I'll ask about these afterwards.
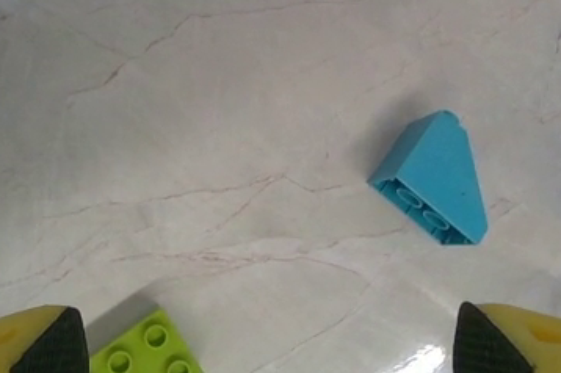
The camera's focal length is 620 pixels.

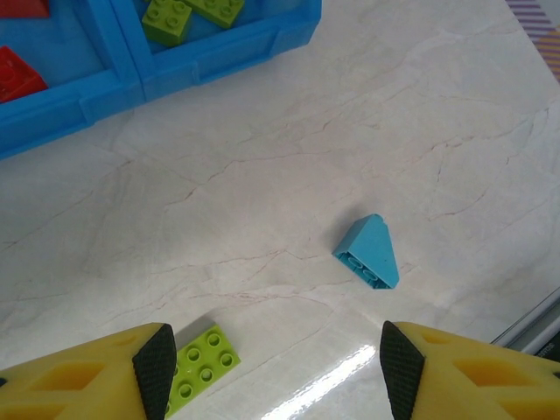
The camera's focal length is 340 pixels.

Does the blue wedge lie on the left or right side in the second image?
Right
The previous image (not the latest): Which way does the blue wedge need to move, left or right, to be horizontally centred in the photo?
Left
